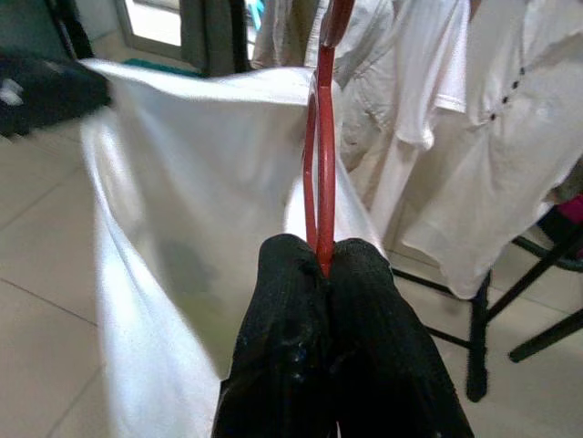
Operator: From the camera's point of view, which is nearer: the spot at (375, 154) or the spot at (328, 219)?
Robot: The spot at (328, 219).
Operator: What's the depth of the spot at (340, 253) in this frame? Roughly is fine. Spell it out.
Robot: Nine centimetres.
Operator: What's the depth of the spot at (491, 78) in this frame? Roughly is fine. Spell it out.
Robot: Fifty-five centimetres.
Operator: Using depth, how far is the spot at (375, 154) from the spot at (455, 211)? Roughly is fine. Spell it out.
Robot: Twenty-three centimetres.
Operator: is the spot at (423, 54) nearer to camera compared to the spot at (455, 211)
Robot: Yep.
